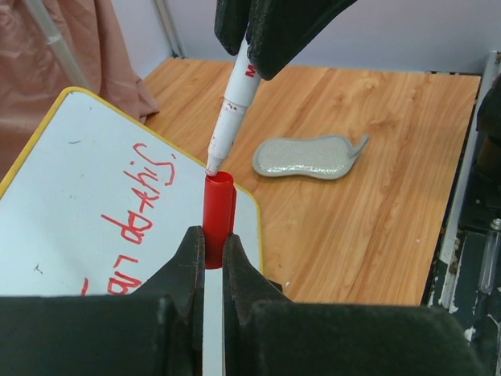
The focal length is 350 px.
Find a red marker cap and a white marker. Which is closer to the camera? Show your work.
Red marker cap: pixel (219, 192), depth ≈ 13.0 cm
White marker: pixel (244, 78), depth ≈ 10.8 cm
Depths: 10.8 < 13.0
Closer: white marker
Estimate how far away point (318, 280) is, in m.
0.41
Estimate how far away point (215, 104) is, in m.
0.73
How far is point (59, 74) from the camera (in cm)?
48.2
